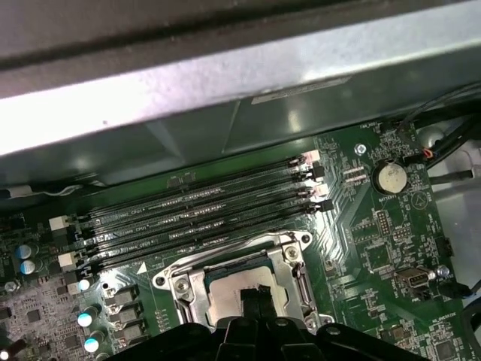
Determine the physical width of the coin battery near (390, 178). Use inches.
0.9 in
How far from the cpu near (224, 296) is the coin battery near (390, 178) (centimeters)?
12.9 cm
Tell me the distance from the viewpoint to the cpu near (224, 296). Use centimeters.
17.8 cm
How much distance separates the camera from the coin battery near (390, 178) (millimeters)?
194 mm
